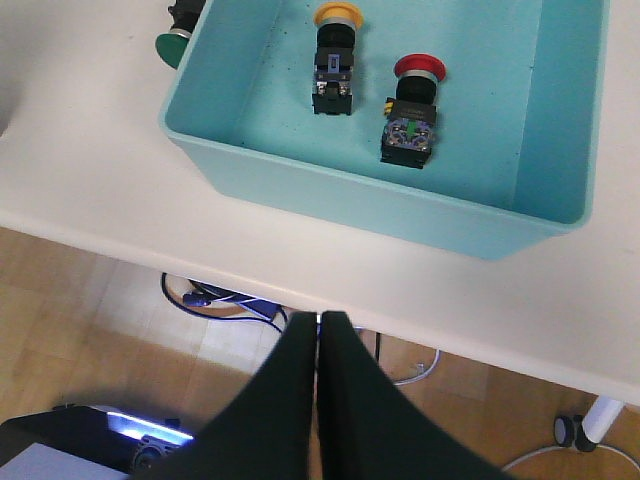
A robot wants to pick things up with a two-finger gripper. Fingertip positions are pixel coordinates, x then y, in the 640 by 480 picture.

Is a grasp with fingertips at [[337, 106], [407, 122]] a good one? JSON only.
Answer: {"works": false, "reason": "finger_hits_object"}

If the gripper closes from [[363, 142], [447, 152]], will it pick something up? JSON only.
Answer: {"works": true}

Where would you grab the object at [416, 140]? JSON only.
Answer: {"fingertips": [[368, 132], [444, 146]]}

